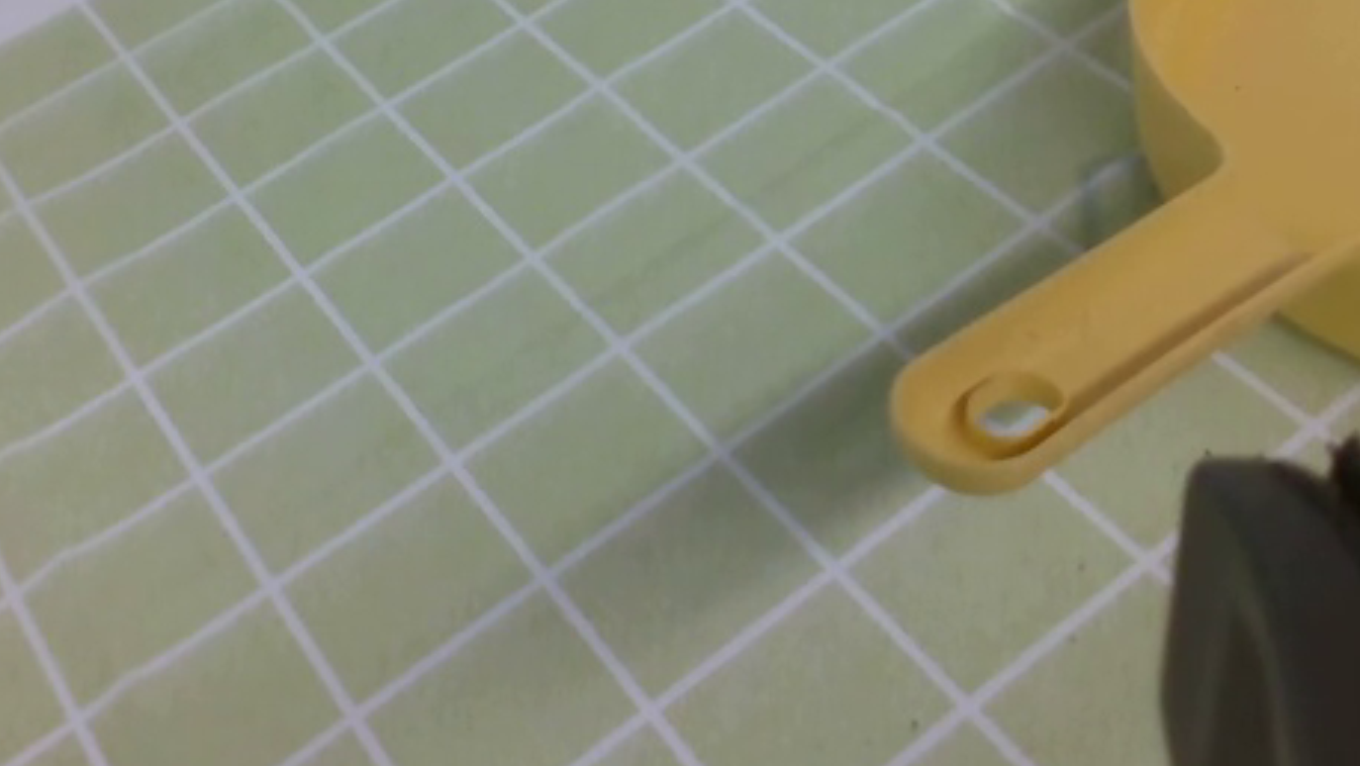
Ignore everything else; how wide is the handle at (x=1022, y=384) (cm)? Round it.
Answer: 3 centimeters
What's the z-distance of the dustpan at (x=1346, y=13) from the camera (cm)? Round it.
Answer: Estimated at 49 centimeters.
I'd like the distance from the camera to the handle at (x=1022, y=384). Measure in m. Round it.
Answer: Around 0.36 meters.
